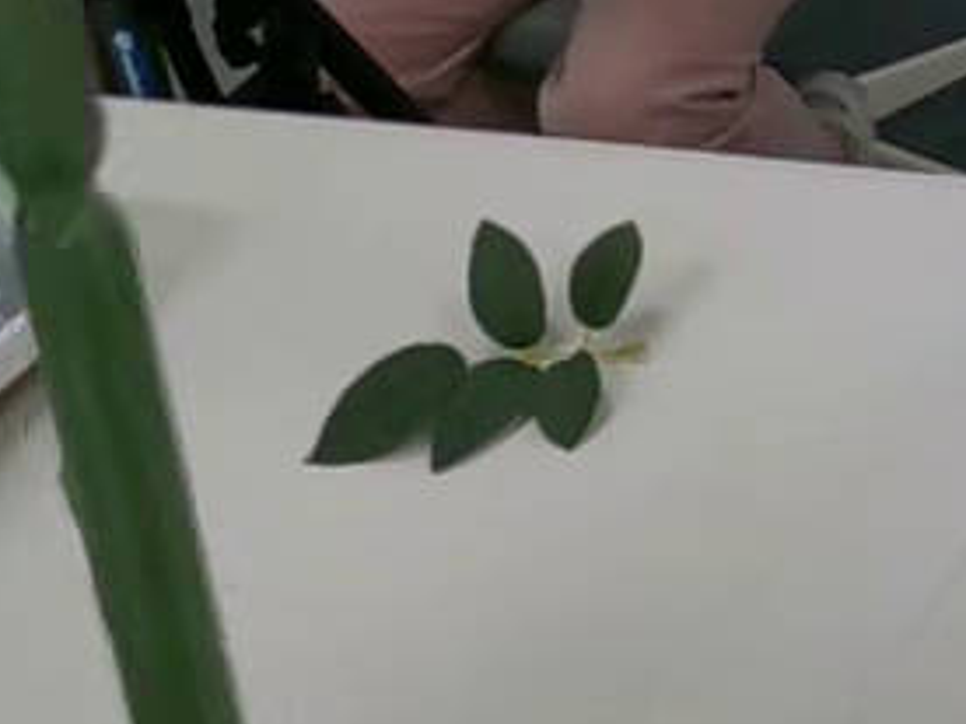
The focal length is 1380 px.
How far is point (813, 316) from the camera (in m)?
0.49
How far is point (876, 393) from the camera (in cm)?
45.4
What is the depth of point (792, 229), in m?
0.54
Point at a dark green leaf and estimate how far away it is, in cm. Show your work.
Pixel: (400, 396)
Opposite edges: (334, 464), (450, 348)
Size in pixels = √((450 − 334)² + (464 − 348)²) = 164 px
Physical size ≈ 6.6 cm
Distance from the camera = focal length × physical size ÷ size in pixels = 1380 × 6.6 ÷ 164 = 55.5 cm
